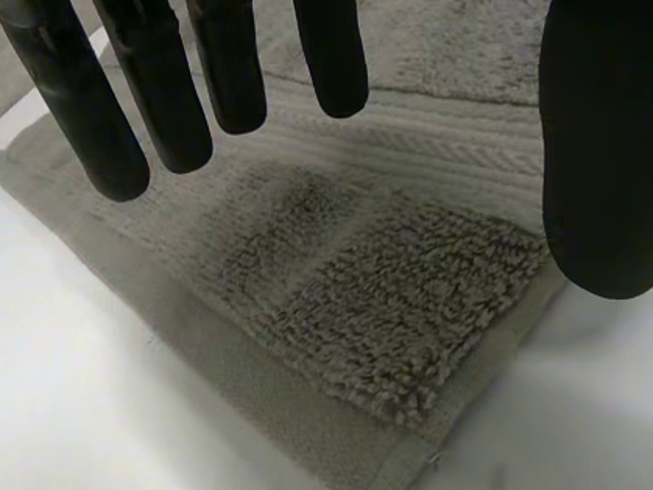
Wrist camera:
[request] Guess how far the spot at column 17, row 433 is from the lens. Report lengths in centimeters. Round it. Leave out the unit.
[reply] 19
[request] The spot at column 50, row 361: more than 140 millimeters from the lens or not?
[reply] yes
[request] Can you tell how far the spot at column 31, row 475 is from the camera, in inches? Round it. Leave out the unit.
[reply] 7
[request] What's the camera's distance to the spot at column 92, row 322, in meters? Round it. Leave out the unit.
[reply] 0.21
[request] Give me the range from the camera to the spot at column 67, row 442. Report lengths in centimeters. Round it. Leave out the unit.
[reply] 17
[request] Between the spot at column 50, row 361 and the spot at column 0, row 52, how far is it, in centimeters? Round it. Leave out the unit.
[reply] 47
